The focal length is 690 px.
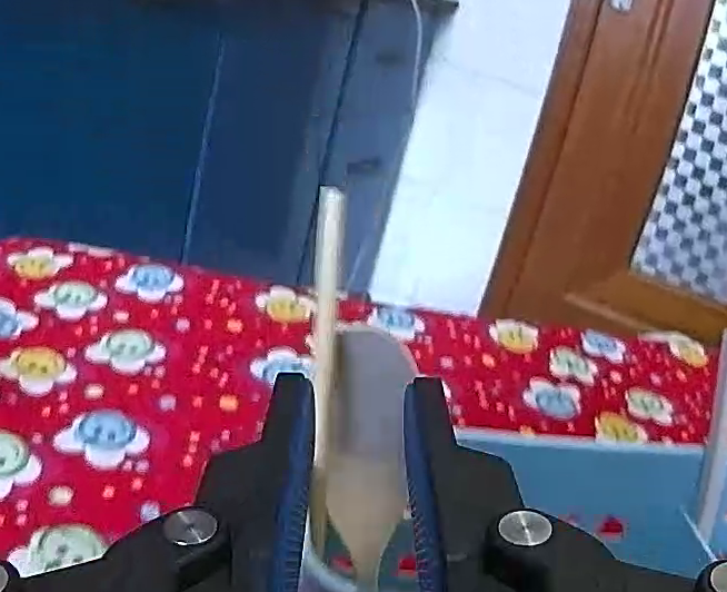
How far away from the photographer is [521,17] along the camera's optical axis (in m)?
1.409

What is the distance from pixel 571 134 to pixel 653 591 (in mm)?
1484

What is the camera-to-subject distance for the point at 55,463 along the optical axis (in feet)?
0.858

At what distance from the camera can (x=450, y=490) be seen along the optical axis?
9.0cm

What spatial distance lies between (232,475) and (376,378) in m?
0.064

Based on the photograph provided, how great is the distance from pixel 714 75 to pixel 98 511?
1.436 meters

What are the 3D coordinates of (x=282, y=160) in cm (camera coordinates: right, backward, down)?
(-13.6, -113.9, -22.6)

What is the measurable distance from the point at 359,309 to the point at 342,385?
0.974 feet

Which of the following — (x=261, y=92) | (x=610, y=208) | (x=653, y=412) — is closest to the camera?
(x=653, y=412)

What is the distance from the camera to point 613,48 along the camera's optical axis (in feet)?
4.400

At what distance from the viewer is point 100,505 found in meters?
0.250

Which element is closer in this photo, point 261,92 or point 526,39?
point 261,92

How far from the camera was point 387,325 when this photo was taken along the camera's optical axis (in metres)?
0.444

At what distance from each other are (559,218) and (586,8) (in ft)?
1.565

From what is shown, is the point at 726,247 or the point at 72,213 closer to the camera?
the point at 72,213

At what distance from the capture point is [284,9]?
37.36 inches

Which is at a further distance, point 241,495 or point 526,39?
point 526,39

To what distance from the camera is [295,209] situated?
4.103 ft

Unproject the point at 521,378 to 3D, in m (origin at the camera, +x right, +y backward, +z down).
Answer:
(0.098, -0.421, 0.053)

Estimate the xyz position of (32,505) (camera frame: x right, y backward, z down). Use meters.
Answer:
(-0.127, -0.237, 0.084)

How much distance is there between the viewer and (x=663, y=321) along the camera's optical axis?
1.477 m

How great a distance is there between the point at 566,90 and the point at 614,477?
137.4 centimetres

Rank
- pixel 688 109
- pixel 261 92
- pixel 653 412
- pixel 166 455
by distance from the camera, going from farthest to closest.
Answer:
pixel 688 109, pixel 261 92, pixel 653 412, pixel 166 455
